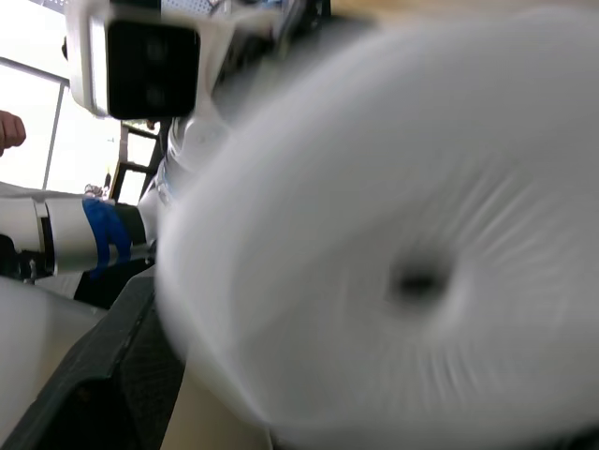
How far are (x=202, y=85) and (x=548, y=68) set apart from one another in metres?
0.14

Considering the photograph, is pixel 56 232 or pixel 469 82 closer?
pixel 469 82

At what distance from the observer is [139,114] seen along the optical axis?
0.463ft

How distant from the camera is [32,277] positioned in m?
0.27

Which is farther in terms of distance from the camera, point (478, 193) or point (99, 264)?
point (99, 264)

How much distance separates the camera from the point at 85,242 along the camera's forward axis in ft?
0.97

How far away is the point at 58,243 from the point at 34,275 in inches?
1.10

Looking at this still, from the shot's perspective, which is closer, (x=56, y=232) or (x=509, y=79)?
(x=509, y=79)

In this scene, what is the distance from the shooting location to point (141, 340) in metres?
0.06

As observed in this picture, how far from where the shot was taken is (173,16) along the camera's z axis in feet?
0.43

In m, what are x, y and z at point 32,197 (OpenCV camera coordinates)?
(-0.213, -0.026, 0.289)

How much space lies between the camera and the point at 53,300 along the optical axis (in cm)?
23.4

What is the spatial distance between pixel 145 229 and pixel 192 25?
23.6 cm

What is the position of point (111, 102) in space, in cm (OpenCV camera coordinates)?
(-6.9, -4.7, 13.4)

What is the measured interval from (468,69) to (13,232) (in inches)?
12.18

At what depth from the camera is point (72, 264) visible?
291 mm

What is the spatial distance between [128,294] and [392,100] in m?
0.06

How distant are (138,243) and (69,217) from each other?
0.06 meters

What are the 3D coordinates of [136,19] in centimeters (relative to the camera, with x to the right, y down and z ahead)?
(-5.6, -7.2, 12.4)

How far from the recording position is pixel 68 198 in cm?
30.6

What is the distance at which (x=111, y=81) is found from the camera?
13.0cm
